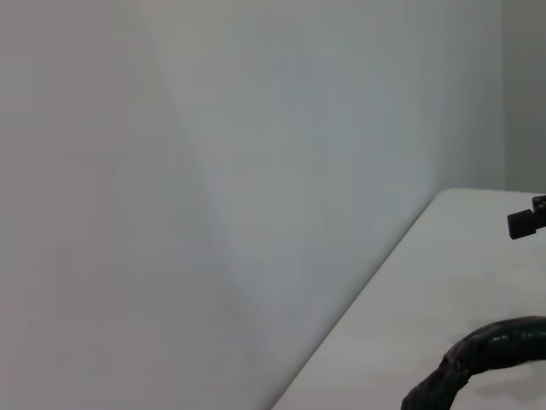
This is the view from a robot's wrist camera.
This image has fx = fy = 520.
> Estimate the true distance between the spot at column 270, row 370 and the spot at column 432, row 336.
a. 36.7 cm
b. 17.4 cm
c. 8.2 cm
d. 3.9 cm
b
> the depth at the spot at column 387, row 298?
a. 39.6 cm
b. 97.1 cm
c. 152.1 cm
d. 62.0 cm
d
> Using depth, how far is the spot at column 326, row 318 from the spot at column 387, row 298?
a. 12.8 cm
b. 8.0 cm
b
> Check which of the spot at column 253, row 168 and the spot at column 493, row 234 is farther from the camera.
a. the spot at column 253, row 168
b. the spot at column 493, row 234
b
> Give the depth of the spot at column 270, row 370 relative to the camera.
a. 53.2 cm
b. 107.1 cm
a
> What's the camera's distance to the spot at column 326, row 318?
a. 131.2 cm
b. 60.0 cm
b
